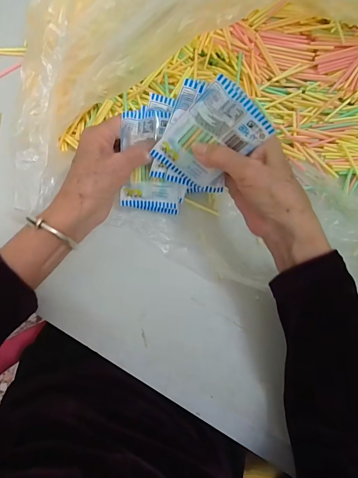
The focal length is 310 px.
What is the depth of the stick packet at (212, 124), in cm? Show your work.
Opposite edges: (177, 173), (251, 99)
True span ≈ 9.5 cm
Apparent span = √((251 - 177)² + (173 - 99)²) = 105 px
Distance from the camera = focal length × true span / apparent span = 310 × 9.5 / 105 = 28.0 cm
